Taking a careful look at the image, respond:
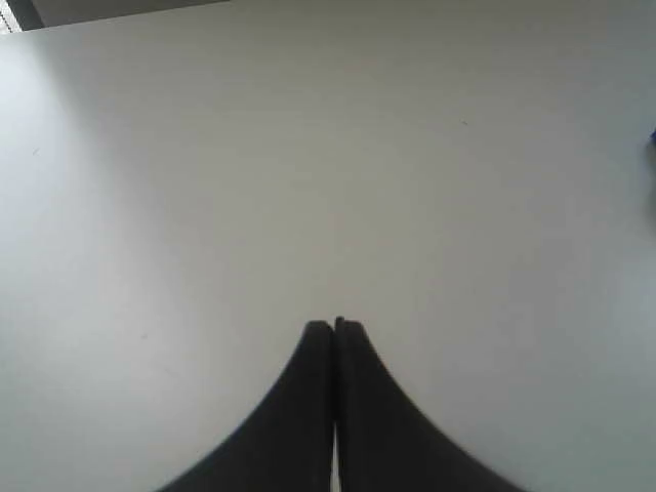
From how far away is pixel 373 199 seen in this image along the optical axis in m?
0.341

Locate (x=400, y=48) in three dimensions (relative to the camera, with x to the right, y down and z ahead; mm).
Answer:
(75, -178, 517)

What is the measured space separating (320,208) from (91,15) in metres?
0.929

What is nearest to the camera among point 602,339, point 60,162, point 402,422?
point 402,422

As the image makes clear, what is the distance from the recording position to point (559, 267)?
0.918 ft

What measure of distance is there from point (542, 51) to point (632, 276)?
0.285 meters

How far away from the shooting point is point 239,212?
345 millimetres

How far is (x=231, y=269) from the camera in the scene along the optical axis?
0.304 m

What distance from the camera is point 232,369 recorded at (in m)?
0.251

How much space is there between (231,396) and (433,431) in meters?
0.186

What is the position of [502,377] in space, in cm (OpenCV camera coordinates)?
(8.2, 7.1, 23.5)

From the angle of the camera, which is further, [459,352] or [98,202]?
[98,202]

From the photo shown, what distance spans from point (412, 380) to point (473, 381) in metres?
0.027

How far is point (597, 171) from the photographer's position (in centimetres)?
33.6

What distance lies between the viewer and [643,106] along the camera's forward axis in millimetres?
392

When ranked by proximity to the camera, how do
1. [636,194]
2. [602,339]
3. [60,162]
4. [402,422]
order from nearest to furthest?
[402,422]
[602,339]
[636,194]
[60,162]

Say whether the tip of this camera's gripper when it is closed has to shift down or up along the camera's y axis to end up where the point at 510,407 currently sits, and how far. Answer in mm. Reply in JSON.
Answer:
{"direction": "down", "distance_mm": 49}

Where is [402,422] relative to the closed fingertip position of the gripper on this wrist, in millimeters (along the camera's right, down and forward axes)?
(10, -2, -44)

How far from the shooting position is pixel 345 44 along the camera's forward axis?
53.7cm

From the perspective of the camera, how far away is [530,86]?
432 millimetres

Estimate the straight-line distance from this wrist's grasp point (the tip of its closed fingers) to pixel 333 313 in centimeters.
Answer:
15.3

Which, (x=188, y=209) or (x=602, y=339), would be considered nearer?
(x=602, y=339)

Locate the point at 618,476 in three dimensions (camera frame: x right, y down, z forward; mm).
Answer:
(114, 99, 198)

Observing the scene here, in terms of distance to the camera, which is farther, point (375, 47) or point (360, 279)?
point (375, 47)

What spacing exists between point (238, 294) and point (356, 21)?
0.412 m

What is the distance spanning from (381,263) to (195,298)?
0.359ft

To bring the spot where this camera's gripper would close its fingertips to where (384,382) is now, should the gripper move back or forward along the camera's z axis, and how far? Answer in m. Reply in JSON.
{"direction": "back", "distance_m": 0.032}
